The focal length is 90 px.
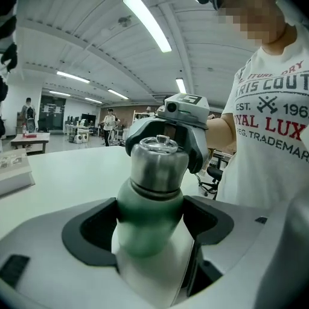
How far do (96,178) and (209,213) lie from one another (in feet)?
0.909

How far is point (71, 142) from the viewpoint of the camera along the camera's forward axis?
315.8cm

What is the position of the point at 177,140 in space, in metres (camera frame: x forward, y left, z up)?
(0.159, -0.040, 0.025)

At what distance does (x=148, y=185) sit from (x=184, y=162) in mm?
38

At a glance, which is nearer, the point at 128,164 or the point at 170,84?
the point at 128,164

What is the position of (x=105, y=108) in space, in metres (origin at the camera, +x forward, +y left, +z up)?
(4.393, 2.738, 2.569)

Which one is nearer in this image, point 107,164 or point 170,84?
point 107,164

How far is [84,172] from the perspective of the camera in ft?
0.791

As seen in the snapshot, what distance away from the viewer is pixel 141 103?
4.350m

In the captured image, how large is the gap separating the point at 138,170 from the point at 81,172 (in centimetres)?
27.3

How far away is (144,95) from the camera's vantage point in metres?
4.172

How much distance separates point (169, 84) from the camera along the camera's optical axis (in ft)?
9.673

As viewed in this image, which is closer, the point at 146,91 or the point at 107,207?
the point at 107,207

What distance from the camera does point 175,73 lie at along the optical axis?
7.279 feet

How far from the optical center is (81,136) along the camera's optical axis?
335.0cm

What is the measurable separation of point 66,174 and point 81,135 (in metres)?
4.490

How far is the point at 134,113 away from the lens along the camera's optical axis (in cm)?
437.5
